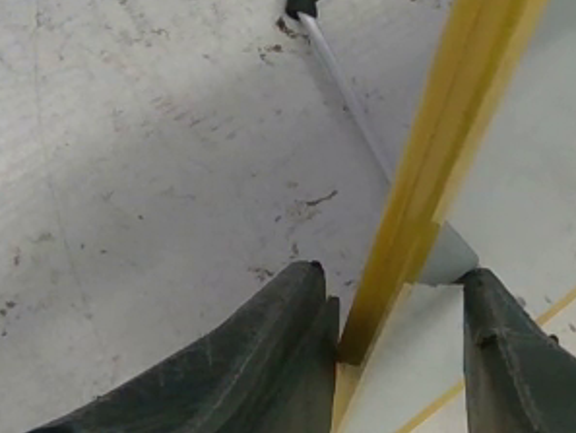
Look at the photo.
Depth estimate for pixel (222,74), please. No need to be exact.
29 cm

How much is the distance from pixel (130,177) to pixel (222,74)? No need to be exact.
5 cm

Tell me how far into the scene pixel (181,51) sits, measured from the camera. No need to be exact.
28 cm

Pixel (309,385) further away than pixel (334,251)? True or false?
false

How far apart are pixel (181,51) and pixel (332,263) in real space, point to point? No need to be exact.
9 cm

